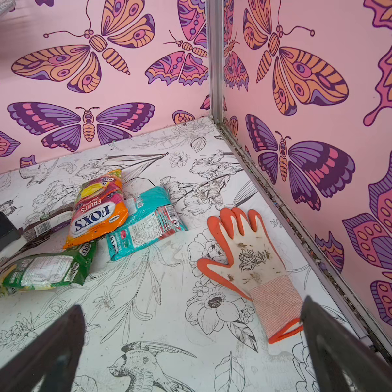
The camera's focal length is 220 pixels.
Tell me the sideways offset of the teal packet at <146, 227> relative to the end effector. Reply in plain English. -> 3.4 inches left.
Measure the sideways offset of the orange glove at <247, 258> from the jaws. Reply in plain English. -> 3.8 inches right.
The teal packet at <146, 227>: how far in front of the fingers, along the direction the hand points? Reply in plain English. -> 11.6 inches ahead.
